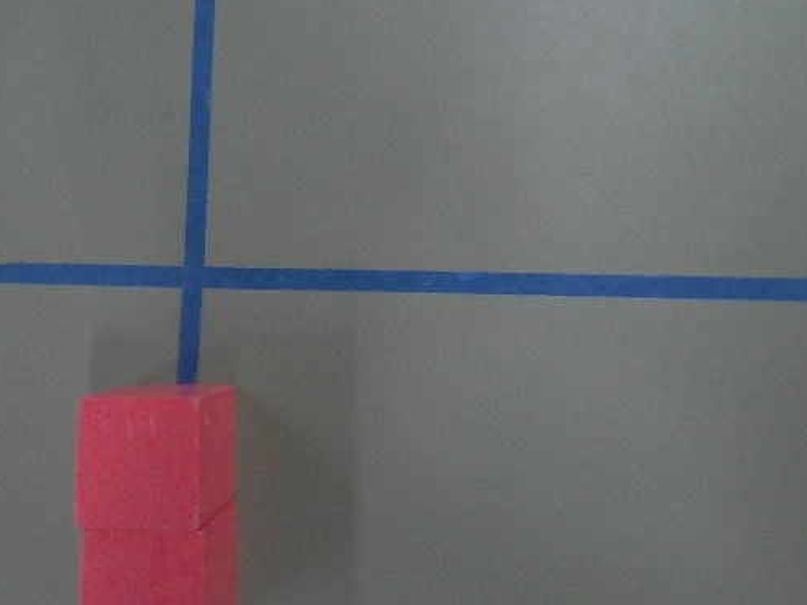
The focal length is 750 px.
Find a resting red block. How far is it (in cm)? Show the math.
Location: (158, 443)
Edges: (78, 457), (233, 457)
Apparent size = 233 - 78 = 155 px
Actual size ~ 6.3 cm
Depth = focal length * actual size / apparent size = 750 * 6.3 / 155 = 30.5 cm
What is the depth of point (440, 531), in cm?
32.7
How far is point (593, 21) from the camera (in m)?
0.347
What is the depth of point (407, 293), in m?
0.341
